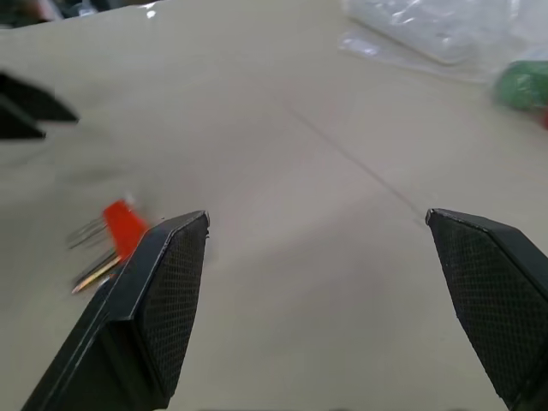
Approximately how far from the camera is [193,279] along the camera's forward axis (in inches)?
3.32

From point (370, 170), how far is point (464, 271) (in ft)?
0.729

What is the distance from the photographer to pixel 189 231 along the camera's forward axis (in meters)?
0.082

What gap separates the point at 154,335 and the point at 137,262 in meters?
0.014

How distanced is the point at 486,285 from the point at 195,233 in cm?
6.8

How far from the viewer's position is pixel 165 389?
0.219ft

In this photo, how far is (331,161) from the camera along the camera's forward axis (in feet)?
0.994

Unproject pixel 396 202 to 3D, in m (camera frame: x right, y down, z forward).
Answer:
(0.098, -0.002, 0.264)

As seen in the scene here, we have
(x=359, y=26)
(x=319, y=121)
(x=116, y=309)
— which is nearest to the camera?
(x=116, y=309)

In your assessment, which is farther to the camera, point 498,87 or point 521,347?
point 498,87

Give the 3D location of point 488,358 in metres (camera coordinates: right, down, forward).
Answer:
(0.047, 0.033, 0.072)

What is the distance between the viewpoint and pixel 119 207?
0.812 feet

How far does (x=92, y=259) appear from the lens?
22.9 cm

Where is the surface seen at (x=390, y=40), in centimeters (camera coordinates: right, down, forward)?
(16.3, -22.4, 45.6)

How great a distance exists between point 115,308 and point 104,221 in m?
0.213

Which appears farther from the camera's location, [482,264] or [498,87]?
[498,87]

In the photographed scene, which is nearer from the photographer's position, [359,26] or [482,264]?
[482,264]

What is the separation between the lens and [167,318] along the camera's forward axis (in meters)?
0.068

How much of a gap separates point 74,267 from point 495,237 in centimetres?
23.8

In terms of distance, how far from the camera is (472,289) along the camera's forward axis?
3.07 inches

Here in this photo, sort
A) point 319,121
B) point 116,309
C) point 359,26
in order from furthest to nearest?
point 359,26 → point 319,121 → point 116,309

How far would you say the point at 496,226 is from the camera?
0.248 feet

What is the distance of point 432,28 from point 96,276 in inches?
18.06
